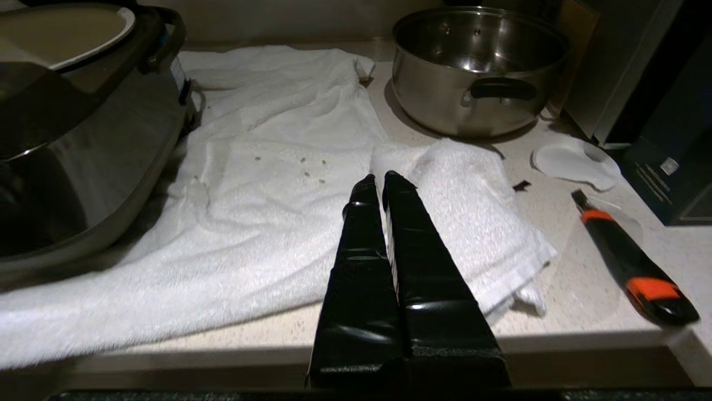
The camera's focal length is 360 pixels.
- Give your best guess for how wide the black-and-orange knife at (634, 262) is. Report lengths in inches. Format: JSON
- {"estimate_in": 1.5}
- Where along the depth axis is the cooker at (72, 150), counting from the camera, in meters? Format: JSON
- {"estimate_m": 0.287}
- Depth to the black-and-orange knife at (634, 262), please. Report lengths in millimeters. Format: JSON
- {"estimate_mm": 353}
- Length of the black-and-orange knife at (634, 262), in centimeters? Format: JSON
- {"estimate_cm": 17.3}
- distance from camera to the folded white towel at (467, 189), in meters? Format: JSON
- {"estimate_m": 0.343}
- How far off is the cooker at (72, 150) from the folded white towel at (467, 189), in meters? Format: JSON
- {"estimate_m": 0.341}
